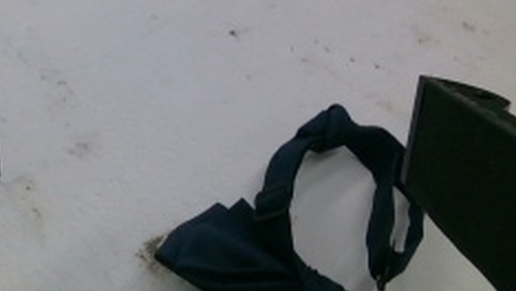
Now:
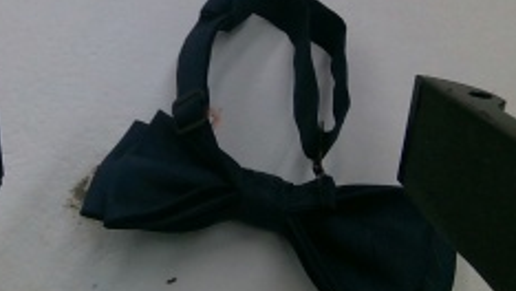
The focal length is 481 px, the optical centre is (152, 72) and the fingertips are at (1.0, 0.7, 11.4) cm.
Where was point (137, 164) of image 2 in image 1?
[212, 232]
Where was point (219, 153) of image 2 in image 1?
[289, 248]
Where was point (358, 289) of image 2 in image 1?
out of view
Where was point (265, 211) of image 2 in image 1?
out of view
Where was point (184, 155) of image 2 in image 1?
[255, 240]
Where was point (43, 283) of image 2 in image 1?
out of view
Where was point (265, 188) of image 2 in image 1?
[327, 290]
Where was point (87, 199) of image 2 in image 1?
[158, 252]
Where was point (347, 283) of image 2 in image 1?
out of view
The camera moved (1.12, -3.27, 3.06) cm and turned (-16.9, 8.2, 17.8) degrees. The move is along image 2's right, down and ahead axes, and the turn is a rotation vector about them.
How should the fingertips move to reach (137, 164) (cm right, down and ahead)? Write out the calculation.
Match in image 1: (212, 232)
Lens distortion: small
Corrected for the turn = (212, 232) rotated by (16.9, -8.2, -17.8) degrees = (164, 72)
Shift in y = 72 - 164 = -92 px
Pixels from centre = 72 - 72 = 0 px
Depth = (focal length * move down - pixels from centre * move ahead) / shift = (481 * (-3.27) - 0 * 3.06) / (-92) = (-1572.87 - 0) / (-92) = -1572.87 / (-92) = 17.1 cm
Right of the camera = (x - centre x) * depth / focal length = (137 - 152) * 17.1 / 481 = -0.5 cm
Down from the camera = (y - centre y) * depth / focal length = (164 - 72) * 17.1 / 481 = 3.3 cm
Offset = (right, down, depth) - fingertips = (-0.5, 3.3, 17.1) - (1.0, 0.7, 11.4) = (-1.5, 2.6, 5.7) cm
Between the fingers? no
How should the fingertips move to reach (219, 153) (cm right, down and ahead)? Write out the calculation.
Match in image 1: (289, 248)
Lens distortion: small
Corrected for the turn = (289, 248) rotated by (16.9, -8.2, -17.8) degrees = (235, 62)
Shift in y = 62 - 153 = -91 px
Pixels from centre = 62 - 72 = -10 px
Depth = (focal length * move down - pixels from centre * move ahead) / shift = (481 * (-3.27) - (-10) * 3.06) / (-91) = (-1572.87 - (-30.6)) / (-91) = -1542.27 / (-91) = 16.9 cm
Right of the camera = (x - centre x) * depth / focal length = (219 - 152) * 16.9 / 481 = 2.4 cm
Down from the camera = (y - centre y) * depth / focal length = (153 - 72) * 16.9 / 481 = 2.8 cm
Offset = (right, down, depth) - fingertips = (2.4, 2.8, 16.9) - (1.0, 0.7, 11.4) = (1.4, 2.1, 5.5) cm
Between the fingers? no
